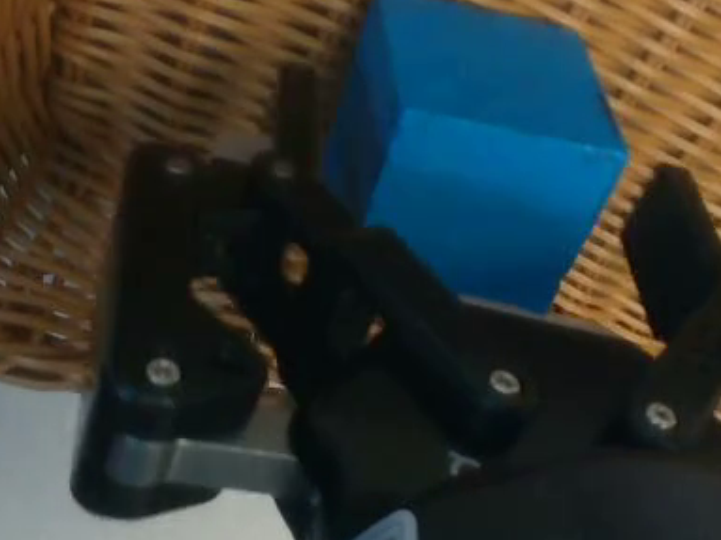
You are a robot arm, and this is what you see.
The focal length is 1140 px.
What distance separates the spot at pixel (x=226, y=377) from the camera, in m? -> 0.147 m
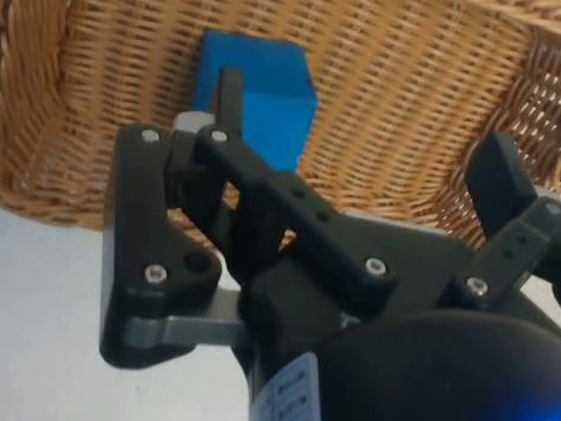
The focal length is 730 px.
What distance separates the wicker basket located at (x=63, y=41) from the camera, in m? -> 0.356 m
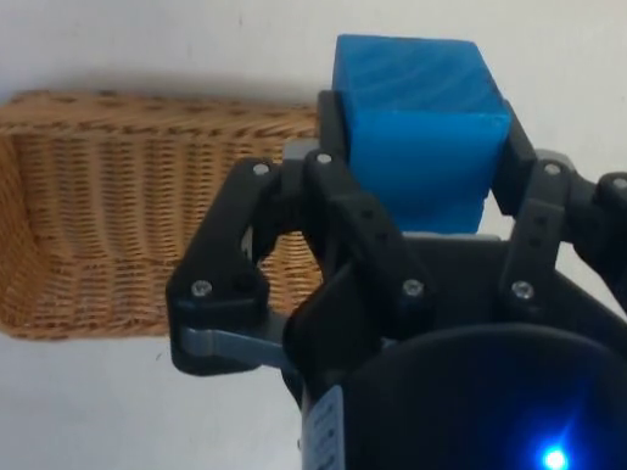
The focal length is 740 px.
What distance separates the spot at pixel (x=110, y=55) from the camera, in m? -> 0.449 m
